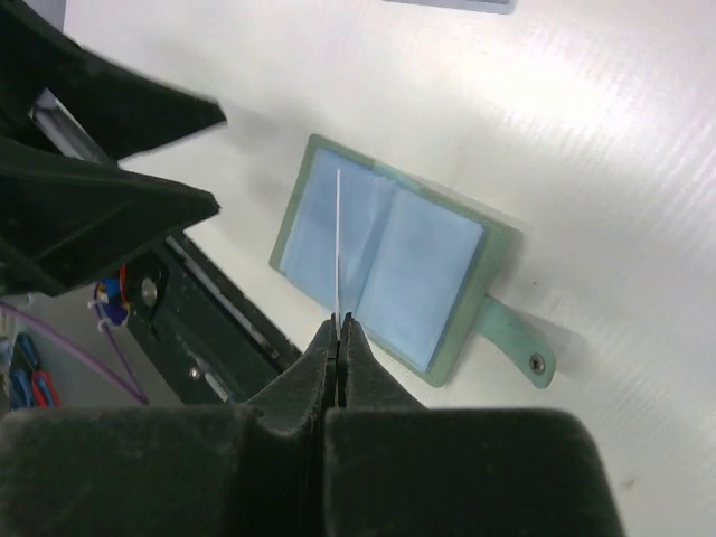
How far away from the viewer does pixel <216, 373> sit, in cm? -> Looking through the camera, pixel <216, 373> is about 40.5 cm away.
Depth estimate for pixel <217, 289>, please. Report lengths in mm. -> The estimated depth of pixel <217, 289> from the camera is 400 mm.
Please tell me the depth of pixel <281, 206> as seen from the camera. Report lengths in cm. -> From the lens, pixel <281, 206> is about 32.9 cm away.
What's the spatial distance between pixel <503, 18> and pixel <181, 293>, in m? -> Taking depth into account, pixel <503, 18> and pixel <181, 293> are 0.356 m apart.
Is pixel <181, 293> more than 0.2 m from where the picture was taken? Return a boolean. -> True
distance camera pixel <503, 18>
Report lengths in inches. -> The camera is separated from pixel <503, 18> by 8.6 in.
